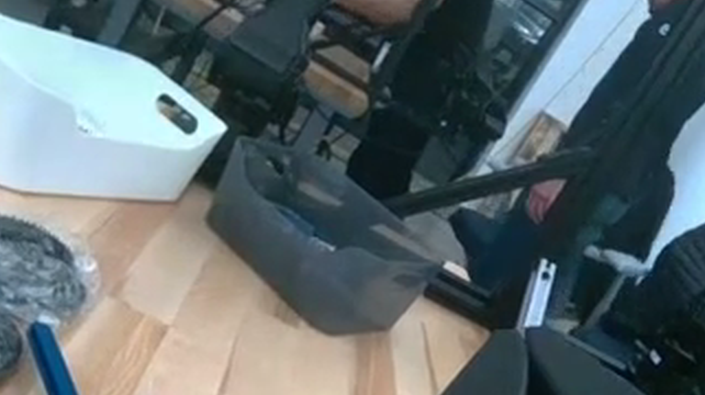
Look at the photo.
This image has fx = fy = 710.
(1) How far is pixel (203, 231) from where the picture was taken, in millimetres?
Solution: 670 millimetres, roughly.
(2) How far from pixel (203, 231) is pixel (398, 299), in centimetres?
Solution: The distance is about 18.7 centimetres.
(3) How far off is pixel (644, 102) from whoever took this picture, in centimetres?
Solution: Estimated at 73.4 centimetres.
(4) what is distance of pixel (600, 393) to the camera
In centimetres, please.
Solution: 7.7 centimetres from the camera.
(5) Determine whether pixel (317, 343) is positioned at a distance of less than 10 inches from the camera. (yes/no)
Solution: no
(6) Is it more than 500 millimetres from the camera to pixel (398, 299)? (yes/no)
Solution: yes
